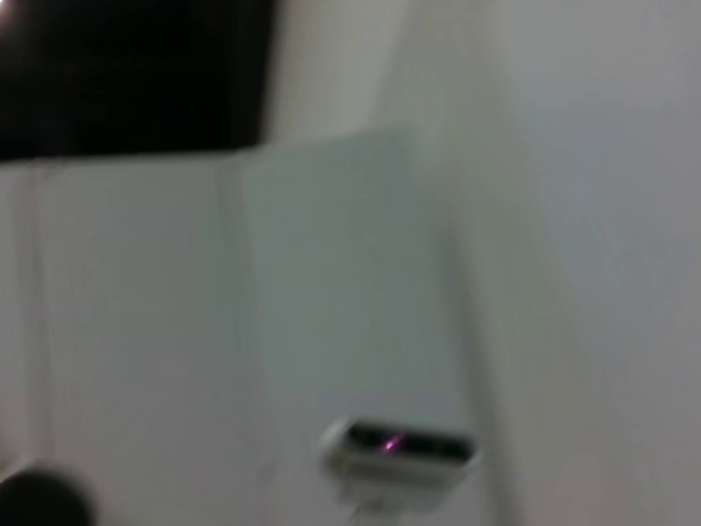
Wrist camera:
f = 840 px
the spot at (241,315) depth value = 1.30 meters
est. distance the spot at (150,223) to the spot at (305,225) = 0.24 meters
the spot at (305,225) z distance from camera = 1.38 meters
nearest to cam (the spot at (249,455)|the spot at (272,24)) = The spot at (249,455)
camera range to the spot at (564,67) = 0.94 meters
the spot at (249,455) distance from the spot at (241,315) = 0.21 meters
